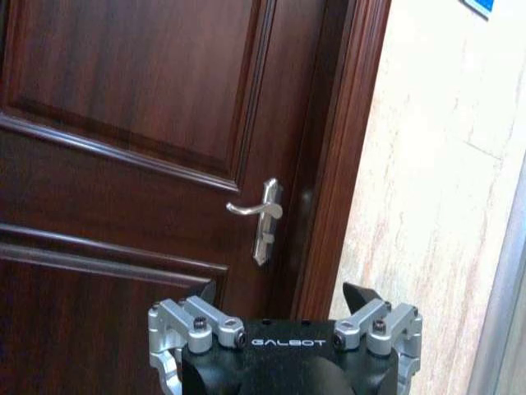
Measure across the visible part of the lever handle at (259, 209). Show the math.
Actual span ≈ 11.7 cm
Edge pixels: (226, 206), (281, 211)
Apparent span = √((281 - 226)² + (211 - 206)²) = 55 px
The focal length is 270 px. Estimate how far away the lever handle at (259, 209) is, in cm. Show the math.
Distance = focal length · actual span / apparent span = 270 · 11.7 / 55 = 57.4 cm
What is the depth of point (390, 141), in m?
0.568
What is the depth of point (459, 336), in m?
0.672
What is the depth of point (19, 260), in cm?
47.2
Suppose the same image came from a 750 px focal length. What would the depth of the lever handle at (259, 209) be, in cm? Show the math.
Distance = focal length · actual span / apparent span = 750 · 11.7 / 55 = 159.5 cm
